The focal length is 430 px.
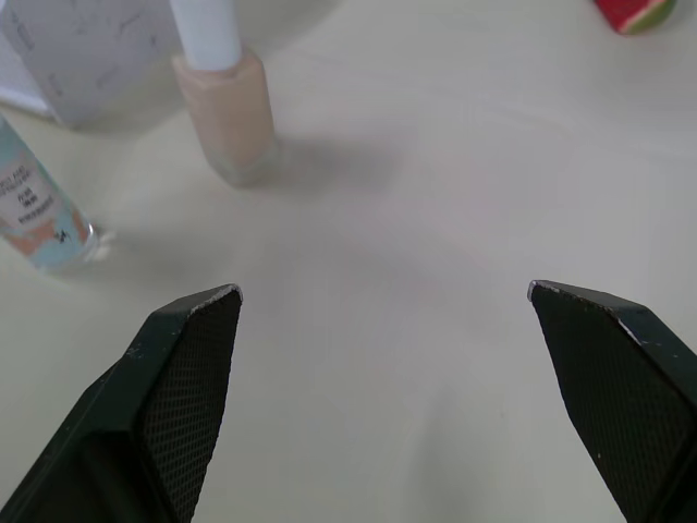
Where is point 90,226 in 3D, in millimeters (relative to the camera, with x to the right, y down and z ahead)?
(-129, -16, 210)

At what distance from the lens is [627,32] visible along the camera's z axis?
1.014 ft

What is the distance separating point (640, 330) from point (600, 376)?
0.038ft

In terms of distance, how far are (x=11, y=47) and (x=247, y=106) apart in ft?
0.423

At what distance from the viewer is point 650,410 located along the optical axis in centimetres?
6.3

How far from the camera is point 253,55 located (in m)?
0.194

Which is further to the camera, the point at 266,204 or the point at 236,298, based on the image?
the point at 266,204

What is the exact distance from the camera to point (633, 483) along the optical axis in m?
0.067

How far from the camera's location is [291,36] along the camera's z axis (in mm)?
302

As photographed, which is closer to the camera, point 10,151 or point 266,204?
point 10,151

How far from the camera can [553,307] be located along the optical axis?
9.2 cm

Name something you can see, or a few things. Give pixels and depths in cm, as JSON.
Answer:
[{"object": "beige bottle", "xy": [225, 104], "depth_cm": 19.4}]

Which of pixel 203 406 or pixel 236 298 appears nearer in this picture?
pixel 203 406

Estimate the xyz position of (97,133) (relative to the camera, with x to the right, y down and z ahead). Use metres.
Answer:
(-0.148, -0.073, 0.247)

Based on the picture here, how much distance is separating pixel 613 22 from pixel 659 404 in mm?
346

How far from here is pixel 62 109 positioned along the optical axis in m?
0.248

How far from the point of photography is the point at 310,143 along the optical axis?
24.0 cm
